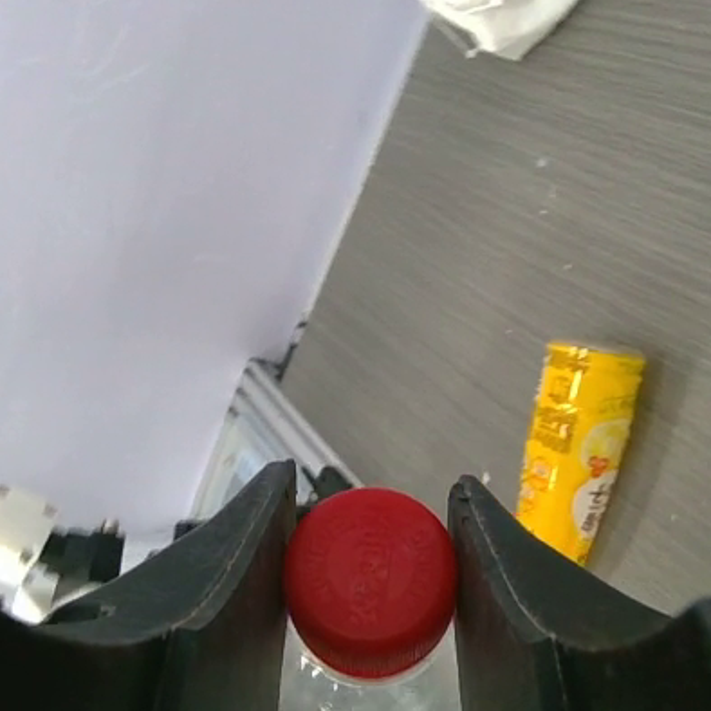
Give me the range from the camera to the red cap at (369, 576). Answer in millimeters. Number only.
116
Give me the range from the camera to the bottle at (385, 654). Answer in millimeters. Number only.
113
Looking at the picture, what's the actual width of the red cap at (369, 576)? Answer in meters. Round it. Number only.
0.03
